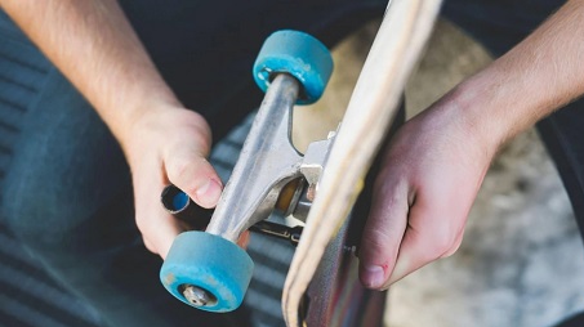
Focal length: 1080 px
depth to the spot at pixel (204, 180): 71.9 cm
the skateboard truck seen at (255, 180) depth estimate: 68.2 cm
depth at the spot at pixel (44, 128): 88.5 cm
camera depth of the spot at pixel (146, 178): 79.2 cm
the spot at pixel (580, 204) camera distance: 89.3 cm
